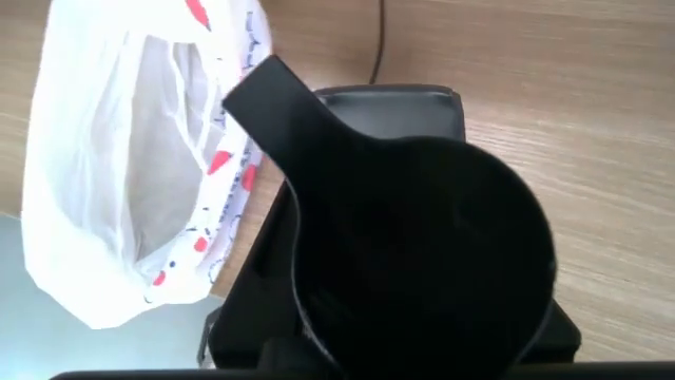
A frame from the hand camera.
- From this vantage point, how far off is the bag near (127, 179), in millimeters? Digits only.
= 399
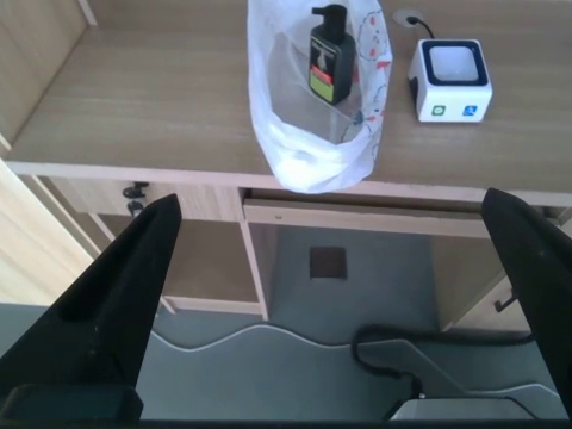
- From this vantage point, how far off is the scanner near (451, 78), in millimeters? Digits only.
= 522
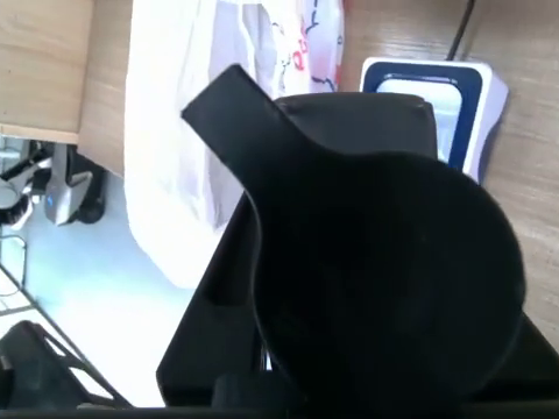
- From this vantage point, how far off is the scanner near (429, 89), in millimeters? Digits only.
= 260
